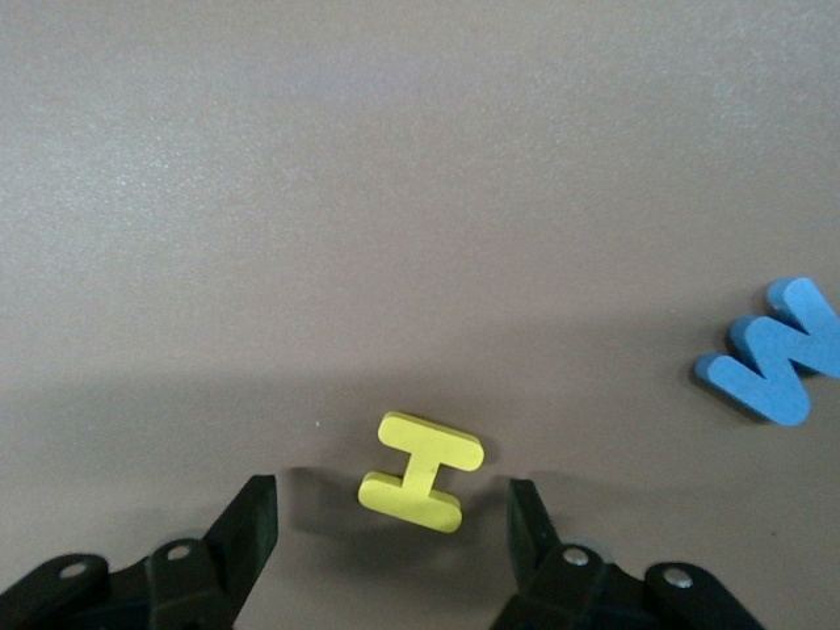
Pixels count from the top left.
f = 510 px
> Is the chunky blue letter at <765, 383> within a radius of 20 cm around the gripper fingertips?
yes
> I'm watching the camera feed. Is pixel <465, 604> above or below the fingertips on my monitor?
below
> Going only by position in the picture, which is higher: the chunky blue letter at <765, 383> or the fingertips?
the chunky blue letter at <765, 383>
